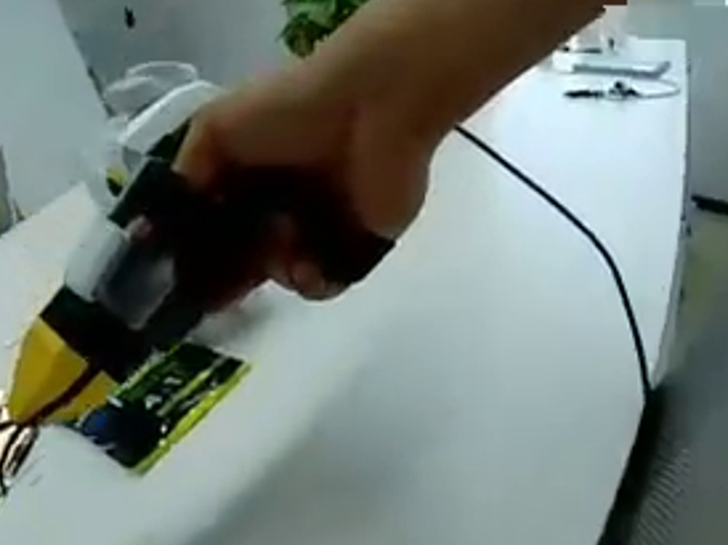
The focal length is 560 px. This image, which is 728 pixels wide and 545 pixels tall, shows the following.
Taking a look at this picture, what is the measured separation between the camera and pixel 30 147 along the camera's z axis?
2.510m

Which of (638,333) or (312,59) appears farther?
(638,333)

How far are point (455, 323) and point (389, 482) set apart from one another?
0.144 m

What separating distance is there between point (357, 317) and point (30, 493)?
26.7cm

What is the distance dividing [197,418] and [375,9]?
26.8cm

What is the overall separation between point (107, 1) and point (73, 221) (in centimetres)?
291.0

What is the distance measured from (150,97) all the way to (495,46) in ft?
0.542

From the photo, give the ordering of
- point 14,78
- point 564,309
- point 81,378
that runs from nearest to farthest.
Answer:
point 81,378, point 564,309, point 14,78

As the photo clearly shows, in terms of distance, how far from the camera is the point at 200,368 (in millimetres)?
389

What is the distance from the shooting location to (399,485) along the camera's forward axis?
270mm

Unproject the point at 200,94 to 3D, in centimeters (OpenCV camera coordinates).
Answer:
(-7.4, -9.0, 25.8)

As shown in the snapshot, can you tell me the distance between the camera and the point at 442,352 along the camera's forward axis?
36.2cm

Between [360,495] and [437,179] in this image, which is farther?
[437,179]

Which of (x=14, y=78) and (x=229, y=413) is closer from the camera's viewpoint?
(x=229, y=413)

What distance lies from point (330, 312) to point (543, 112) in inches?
23.69

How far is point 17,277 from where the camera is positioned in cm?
71.5

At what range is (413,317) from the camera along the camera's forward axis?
1.325ft

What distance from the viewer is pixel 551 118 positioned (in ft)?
2.653

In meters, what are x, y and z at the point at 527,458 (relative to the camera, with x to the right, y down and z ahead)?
(0.088, 0.090, 0.271)

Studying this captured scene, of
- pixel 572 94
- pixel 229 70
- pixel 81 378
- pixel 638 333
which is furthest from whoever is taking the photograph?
pixel 229 70

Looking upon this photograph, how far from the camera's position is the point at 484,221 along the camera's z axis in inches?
20.61

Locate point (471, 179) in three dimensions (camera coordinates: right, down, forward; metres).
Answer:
(0.124, -0.107, 0.624)

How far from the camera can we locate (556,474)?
25.9cm
